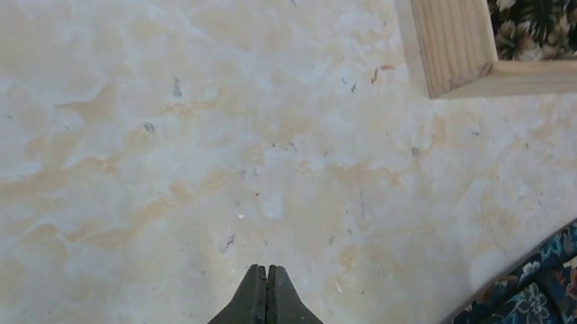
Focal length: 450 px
From the wrist camera view, is the organizer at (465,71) on the gripper's left side? True or false?
False.
if the hand moves 2.8 in straight ahead, does it still fall short of the organizer
True or false?
True.
